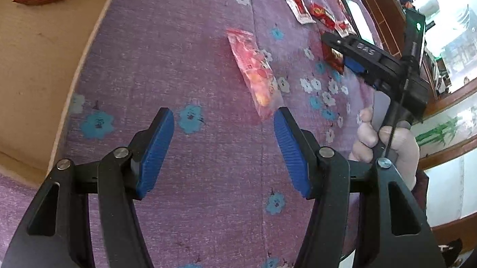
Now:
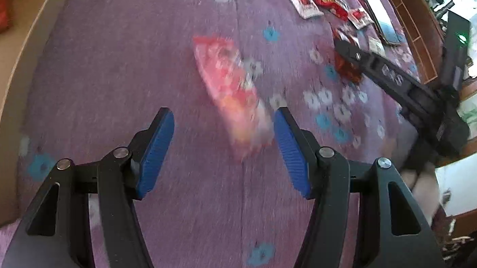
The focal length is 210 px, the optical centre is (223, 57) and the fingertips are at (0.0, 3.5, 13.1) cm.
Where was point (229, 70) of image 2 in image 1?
[253, 54]
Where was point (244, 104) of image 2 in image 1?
[265, 78]
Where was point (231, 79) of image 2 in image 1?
[255, 60]
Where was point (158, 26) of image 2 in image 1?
[197, 18]
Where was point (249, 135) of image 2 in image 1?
[268, 102]
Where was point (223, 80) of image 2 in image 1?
[249, 60]
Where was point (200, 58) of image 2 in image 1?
[232, 43]
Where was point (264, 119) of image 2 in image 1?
[276, 92]
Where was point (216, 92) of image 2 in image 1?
[245, 68]
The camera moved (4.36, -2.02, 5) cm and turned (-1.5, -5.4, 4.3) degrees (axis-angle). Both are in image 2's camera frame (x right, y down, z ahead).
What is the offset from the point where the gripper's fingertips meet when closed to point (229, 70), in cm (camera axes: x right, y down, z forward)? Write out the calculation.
In image 1: (253, 54)
Lens distortion: small
With the camera's turn undone = (253, 54) rotated by (1.5, 5.4, -4.3) degrees = (273, 45)
Parallax in x = 273 - 229 = 44 px
Pixels from centre = 273 - 223 = 50 px
Depth = (focal length * move right - pixels from centre * move ahead) / parallax = (210 * 4.36 - 50 * 5) / 44 = (915.6 - 250) / 44 = 665.6 / 44 = 15.1 cm
Right of the camera = (x - centre x) * depth / focal length = (229 - 223) * 15.1 / 210 = 0.4 cm
Down from the camera = (y - centre y) * depth / focal length = (70 - 57) * 15.1 / 210 = 0.9 cm
From the fingertips = (right, down, depth) - fingertips = (0.4, 0.9, 15.1) - (0.0, 3.5, 13.1) = (0.4, -2.6, 2.0) cm
Would closing now pinch that exact spot? no
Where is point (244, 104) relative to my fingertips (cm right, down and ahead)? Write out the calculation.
In image 1: (265, 78)
Lens distortion: small
With the camera's turn undone = (265, 78) rotated by (1.5, 5.4, -4.3) degrees = (287, 69)
Parallax in x = 287 - 244 = 43 px
Pixels from centre = 287 - 223 = 64 px
Depth = (focal length * move right - pixels from centre * move ahead) / parallax = (210 * 4.36 - 64 * 5) / 43 = (915.6 - 320) / 43 = 595.6 / 43 = 13.9 cm
Right of the camera = (x - centre x) * depth / focal length = (244 - 223) * 13.9 / 210 = 1.4 cm
Down from the camera = (y - centre y) * depth / focal length = (104 - 57) * 13.9 / 210 = 3.1 cm
From the fingertips = (right, down, depth) - fingertips = (1.4, 3.1, 13.9) - (0.0, 3.5, 13.1) = (1.4, -0.4, 0.8) cm
Would closing now pinch that exact spot? maybe
